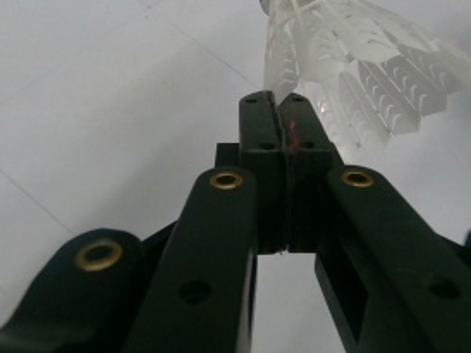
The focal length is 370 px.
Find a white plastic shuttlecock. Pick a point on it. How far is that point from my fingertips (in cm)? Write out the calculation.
Where the fingertips would meet: pixel (267, 130), depth: about 10.8 cm
White plastic shuttlecock: pixel (320, 64), depth: about 10.7 cm
Forward = object depth - fingertip depth = 10.7 - 10.8 = -0.1 cm
Right of the fingertips: about 1.5 cm
Down from the fingertips: about -1.9 cm
Straight-line distance = sqrt(forward^2 + right^2 + down^2) = sqrt((-0.1)^2 + 1.5^2 + (-1.9)^2) = 2.4 cm
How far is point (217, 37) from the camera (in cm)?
22.5
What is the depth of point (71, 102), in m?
0.185
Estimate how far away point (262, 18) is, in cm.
24.1
